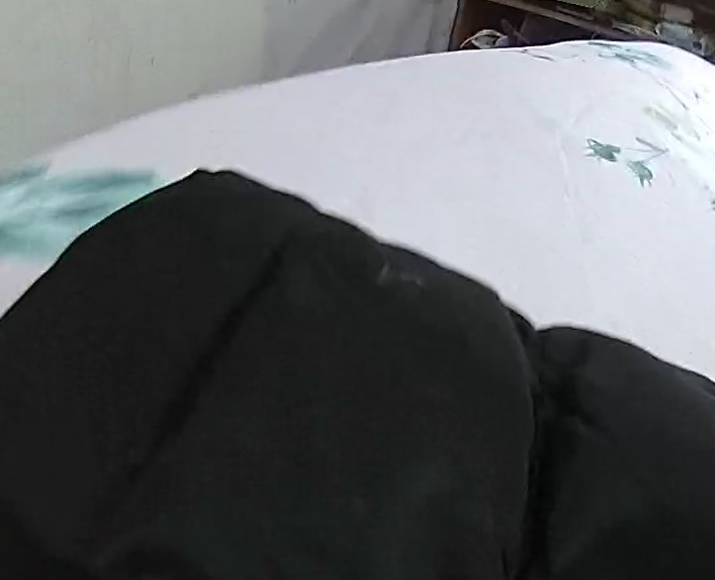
1. The bed sheet at column 421, row 149 to the spot at pixel column 417, row 141, how far? Reply in plain English.
Estimated: 0.7cm.
